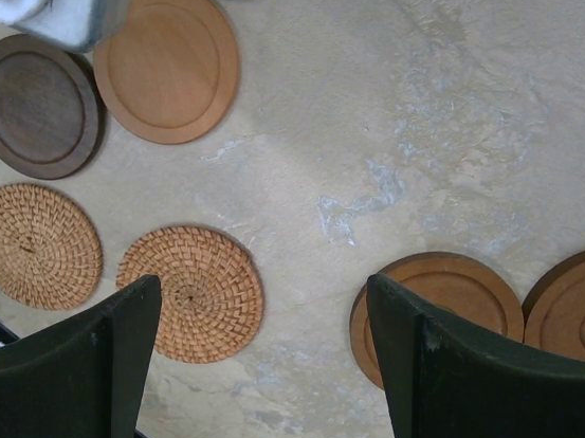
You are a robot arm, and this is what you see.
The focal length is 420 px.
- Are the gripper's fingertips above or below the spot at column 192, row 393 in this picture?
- Above.
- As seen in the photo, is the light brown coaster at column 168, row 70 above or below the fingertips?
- Above.
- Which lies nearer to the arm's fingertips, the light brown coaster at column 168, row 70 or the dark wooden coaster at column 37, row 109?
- The light brown coaster.
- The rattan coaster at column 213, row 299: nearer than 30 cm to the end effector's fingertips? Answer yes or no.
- Yes.
